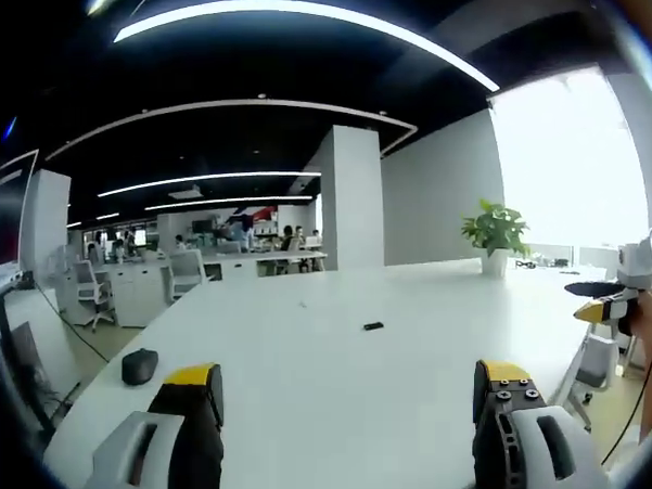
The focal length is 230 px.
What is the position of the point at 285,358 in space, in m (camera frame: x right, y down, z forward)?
(-0.065, 0.177, 0.326)

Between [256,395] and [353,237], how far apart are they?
307.5 centimetres

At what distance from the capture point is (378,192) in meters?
3.36

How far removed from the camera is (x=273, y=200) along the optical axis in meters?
5.78

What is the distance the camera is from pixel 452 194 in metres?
2.68

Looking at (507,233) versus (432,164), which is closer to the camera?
(507,233)

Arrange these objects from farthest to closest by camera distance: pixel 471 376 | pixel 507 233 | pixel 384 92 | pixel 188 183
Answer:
pixel 188 183, pixel 384 92, pixel 507 233, pixel 471 376

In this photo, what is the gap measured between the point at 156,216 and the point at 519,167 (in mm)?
7232

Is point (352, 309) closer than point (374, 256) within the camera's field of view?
Yes

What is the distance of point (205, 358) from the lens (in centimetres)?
30.3

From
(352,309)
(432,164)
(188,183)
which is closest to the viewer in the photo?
(352,309)

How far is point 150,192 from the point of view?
4452 mm

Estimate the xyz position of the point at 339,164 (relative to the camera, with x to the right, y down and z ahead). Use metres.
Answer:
(0.175, -1.154, 3.161)

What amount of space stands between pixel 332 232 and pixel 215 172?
317.4cm

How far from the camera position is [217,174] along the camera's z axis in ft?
14.69

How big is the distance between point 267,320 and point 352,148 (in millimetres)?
3199

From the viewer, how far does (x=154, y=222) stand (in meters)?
4.80

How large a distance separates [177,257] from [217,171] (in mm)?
3050

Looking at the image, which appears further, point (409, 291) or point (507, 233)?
point (507, 233)

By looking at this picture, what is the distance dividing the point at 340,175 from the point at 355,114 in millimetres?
934

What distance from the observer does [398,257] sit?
3838 mm

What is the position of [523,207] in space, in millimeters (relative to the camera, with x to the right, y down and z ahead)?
(2096, -445, 1767)

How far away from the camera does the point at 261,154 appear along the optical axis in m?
4.09
